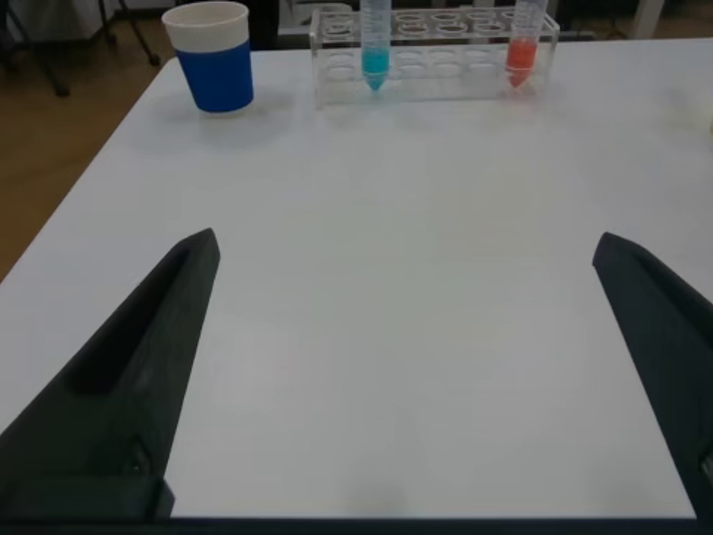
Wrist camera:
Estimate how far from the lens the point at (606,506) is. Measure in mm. The depth is 209 mm.
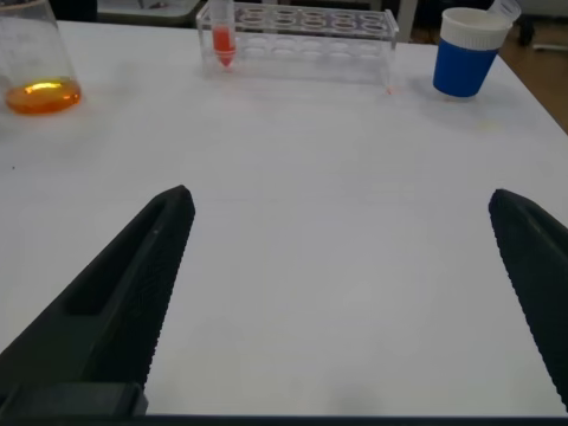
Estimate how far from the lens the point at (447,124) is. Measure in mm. The depth is 436 mm.
